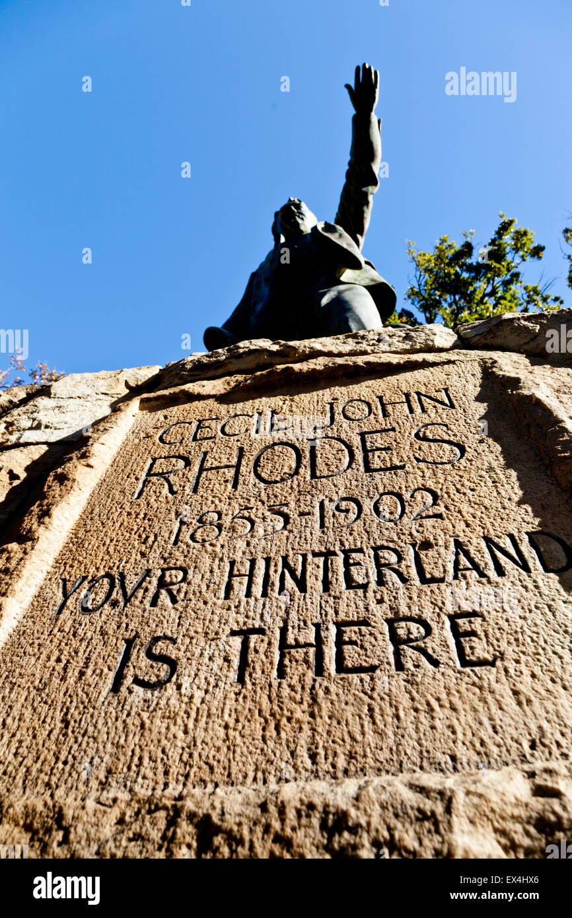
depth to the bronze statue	4.28 metres
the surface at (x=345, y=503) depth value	2.52 metres
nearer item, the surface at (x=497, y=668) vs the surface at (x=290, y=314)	The surface at (x=497, y=668)
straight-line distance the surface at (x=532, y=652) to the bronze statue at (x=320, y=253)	2.88 metres
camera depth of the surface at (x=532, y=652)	2.04 metres
